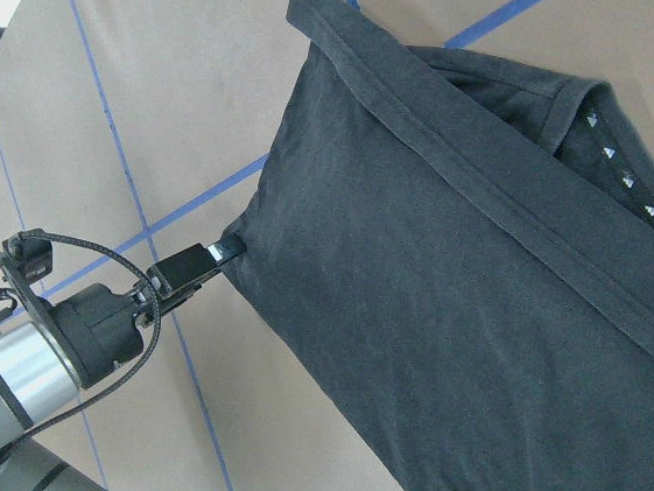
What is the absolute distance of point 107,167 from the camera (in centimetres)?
72.3

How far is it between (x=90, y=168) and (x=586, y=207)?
65.7cm

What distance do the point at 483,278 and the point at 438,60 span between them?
15.5 centimetres

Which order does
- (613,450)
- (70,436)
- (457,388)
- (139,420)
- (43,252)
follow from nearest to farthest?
(613,450), (457,388), (43,252), (139,420), (70,436)

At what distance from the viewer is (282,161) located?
0.49 m

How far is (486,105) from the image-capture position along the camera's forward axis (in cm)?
35.3

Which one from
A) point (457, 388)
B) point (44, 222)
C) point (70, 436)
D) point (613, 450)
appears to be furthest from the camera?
point (70, 436)

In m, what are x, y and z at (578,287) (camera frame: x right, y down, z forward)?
(0.158, 0.026, 0.333)

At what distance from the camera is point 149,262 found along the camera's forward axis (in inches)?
27.50

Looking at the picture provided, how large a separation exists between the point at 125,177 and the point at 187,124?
161 mm

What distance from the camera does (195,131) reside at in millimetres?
579

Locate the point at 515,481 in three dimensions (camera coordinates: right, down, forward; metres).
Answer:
(0.139, 0.173, 0.391)

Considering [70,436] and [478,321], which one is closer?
[478,321]

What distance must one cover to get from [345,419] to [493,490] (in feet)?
0.50

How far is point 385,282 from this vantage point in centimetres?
43.7

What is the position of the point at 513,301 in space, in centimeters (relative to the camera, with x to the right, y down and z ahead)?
(12.7, 3.8, 36.5)

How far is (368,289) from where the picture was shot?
17.70 inches

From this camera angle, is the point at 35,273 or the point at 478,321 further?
the point at 35,273

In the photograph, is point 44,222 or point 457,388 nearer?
point 457,388

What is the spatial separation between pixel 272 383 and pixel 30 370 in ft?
0.78

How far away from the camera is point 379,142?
417mm

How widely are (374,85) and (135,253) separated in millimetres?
445

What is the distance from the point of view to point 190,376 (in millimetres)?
683
